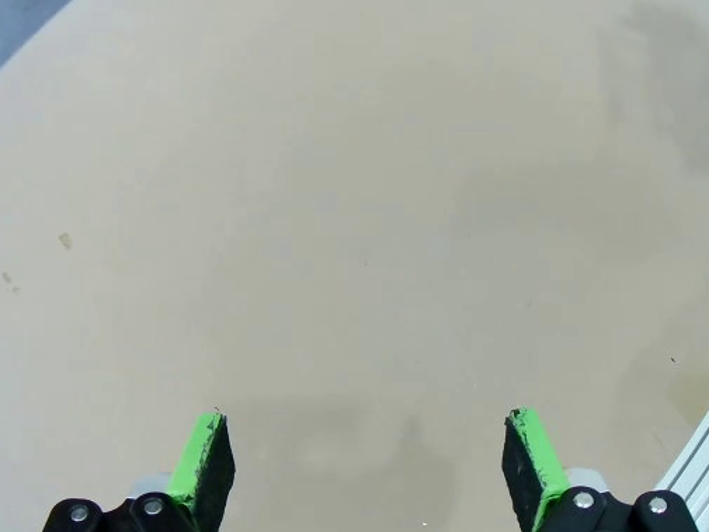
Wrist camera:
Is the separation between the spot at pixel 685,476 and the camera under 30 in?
yes

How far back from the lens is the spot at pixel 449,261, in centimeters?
31.7 cm

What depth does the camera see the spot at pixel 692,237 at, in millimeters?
325 mm

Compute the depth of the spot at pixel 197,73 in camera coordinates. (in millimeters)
344 mm

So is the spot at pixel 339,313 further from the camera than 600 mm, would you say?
no

